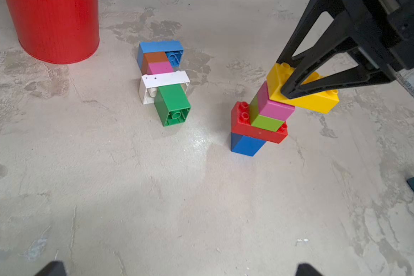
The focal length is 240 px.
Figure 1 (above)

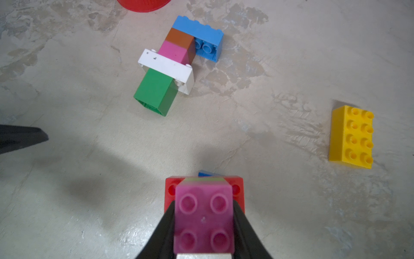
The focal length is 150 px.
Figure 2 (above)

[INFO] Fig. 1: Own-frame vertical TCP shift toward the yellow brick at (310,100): up
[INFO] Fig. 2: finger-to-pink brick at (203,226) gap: 0.021 metres
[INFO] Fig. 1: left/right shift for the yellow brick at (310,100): right by 0.128 metres
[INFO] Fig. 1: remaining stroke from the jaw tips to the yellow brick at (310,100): 0.168 metres
